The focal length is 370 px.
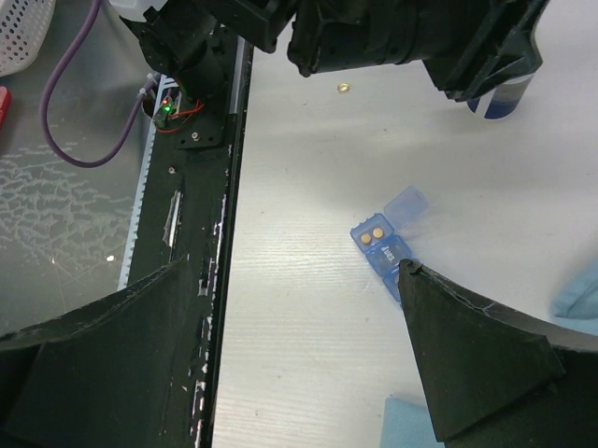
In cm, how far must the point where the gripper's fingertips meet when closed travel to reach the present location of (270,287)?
24.7

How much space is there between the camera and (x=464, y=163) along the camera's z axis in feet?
1.256

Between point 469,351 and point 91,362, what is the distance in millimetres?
88

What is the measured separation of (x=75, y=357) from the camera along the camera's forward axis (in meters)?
0.072

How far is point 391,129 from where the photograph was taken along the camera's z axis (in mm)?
416

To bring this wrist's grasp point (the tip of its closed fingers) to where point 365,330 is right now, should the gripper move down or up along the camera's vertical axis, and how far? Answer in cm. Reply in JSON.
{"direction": "down", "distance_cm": 8.5}

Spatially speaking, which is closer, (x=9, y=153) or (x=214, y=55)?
(x=214, y=55)

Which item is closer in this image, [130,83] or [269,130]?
[269,130]

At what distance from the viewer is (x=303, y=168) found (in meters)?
0.427

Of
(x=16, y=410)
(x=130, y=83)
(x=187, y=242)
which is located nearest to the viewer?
(x=16, y=410)

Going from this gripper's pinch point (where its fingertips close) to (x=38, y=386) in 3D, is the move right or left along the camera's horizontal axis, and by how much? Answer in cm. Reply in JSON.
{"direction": "left", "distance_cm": 4.3}

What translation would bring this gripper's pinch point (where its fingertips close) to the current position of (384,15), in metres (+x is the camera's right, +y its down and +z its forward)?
(0.052, -0.139, 0.061)

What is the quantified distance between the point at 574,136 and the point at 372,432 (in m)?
0.350

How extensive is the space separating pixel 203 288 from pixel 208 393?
10.8cm

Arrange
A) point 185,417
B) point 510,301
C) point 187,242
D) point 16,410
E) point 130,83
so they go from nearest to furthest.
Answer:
point 16,410
point 510,301
point 185,417
point 187,242
point 130,83

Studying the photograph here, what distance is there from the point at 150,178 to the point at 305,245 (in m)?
0.227

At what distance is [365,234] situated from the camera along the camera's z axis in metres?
0.365

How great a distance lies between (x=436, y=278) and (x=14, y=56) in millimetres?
734

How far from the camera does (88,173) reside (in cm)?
50.1

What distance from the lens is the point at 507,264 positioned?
341 mm

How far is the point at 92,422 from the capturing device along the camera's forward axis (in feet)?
0.259

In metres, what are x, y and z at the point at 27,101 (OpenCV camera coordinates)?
(-0.438, -0.200, 0.583)

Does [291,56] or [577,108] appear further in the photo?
[577,108]

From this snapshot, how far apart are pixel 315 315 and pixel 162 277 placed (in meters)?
0.266

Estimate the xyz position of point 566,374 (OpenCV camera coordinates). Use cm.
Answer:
(4.2, 2.4, 5.7)

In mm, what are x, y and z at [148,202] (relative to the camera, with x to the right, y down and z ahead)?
(-190, -29, 459)

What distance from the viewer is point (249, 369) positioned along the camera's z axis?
1.203ft
